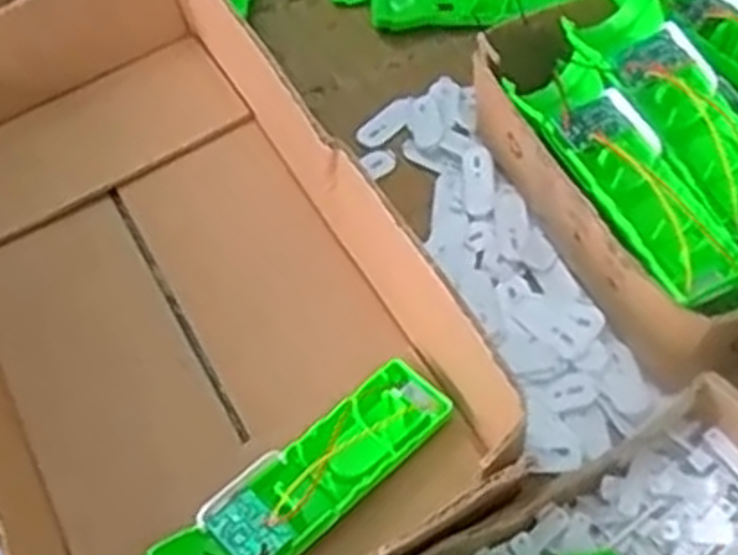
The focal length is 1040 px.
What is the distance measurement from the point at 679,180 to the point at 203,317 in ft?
1.389

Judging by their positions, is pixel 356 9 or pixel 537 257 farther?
pixel 356 9

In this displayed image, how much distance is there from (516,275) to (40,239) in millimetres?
294

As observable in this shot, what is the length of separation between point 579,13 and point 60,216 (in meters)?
0.341

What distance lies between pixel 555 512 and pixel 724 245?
0.152m

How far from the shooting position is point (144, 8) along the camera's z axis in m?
0.681

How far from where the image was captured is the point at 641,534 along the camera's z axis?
0.468 metres

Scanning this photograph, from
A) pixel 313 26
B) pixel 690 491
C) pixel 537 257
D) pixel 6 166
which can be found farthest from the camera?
pixel 313 26

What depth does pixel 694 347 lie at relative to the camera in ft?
1.629

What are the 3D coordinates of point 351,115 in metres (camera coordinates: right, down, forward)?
(-0.012, -0.106, 0.677)

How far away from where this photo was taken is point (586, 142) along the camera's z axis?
20.92 inches

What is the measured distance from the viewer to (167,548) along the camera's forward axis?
1.574 feet

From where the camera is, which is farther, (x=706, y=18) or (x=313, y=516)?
(x=706, y=18)

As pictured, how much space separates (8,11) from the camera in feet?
2.119

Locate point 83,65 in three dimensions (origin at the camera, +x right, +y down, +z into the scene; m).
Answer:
(-0.190, -0.142, 0.692)

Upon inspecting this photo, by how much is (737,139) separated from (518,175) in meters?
0.118

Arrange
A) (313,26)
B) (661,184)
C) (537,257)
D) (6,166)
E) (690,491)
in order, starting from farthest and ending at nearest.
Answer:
(313,26) → (6,166) → (537,257) → (661,184) → (690,491)

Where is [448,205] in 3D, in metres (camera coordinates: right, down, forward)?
(0.047, -0.043, 0.618)

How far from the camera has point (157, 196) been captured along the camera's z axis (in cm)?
78.2

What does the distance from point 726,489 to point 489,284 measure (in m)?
0.172

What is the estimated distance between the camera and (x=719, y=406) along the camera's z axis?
0.474 metres

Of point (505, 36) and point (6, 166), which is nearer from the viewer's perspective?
point (505, 36)

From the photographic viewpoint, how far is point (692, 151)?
522 mm
